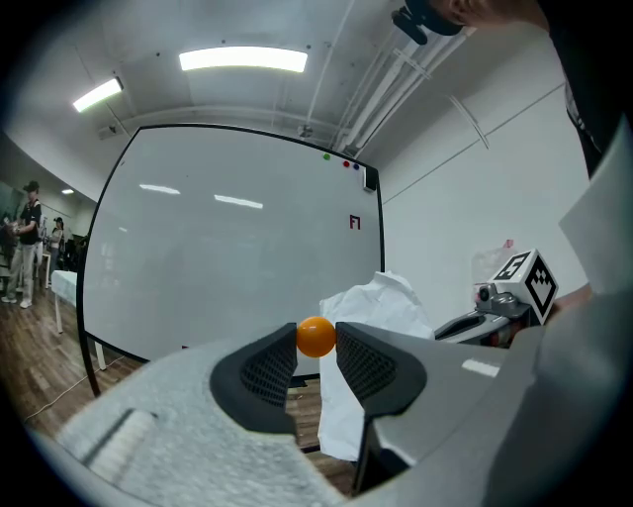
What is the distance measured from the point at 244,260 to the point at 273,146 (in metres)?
0.46

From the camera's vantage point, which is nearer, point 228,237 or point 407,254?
point 228,237

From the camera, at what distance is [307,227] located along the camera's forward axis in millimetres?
504

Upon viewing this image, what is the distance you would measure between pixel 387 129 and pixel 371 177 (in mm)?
1896

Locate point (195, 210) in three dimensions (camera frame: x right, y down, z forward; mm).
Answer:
(-381, -130, 386)

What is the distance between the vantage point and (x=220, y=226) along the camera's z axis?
0.41 meters

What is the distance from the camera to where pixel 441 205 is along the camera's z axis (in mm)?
985

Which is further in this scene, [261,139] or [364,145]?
[364,145]

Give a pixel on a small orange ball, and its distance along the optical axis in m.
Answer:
[316, 336], 0.097 m

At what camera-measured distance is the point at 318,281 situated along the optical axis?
48.4cm

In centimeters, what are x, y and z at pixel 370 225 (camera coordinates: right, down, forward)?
(22.7, -11.2, 60.4)

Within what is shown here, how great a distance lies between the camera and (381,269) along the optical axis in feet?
1.92

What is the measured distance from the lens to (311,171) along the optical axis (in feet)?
1.80

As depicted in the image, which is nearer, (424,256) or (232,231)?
(232,231)

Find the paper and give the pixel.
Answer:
(381, 317)

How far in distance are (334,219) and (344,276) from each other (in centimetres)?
21.5

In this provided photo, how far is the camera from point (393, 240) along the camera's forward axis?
1.53 m

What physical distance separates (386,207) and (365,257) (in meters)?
1.42

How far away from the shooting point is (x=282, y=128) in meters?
1.99
